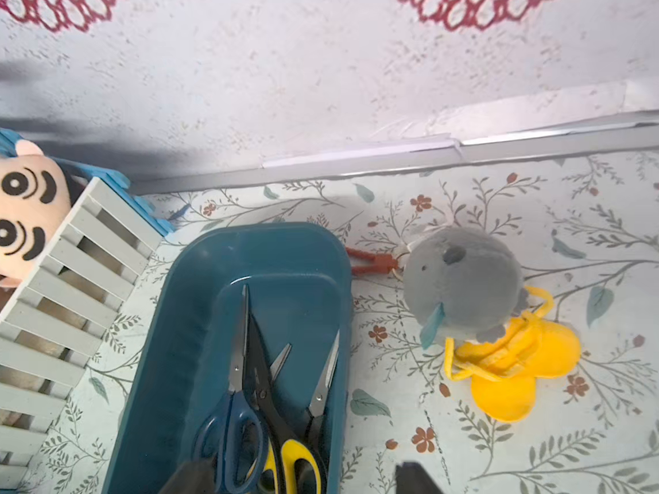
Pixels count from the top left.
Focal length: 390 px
Seen from the camera, does reaching the grey plush toy from its left put the hand between the dark blue scissors and the grey plush toy? yes
If tape were laid horizontally from the left edge of the picture, which would it reach using less tape, the dark blue scissors or the grey plush toy? the dark blue scissors
If y increases upward from the bottom of the image, is the y of the grey plush toy minus the y of the dark blue scissors positive or negative? positive
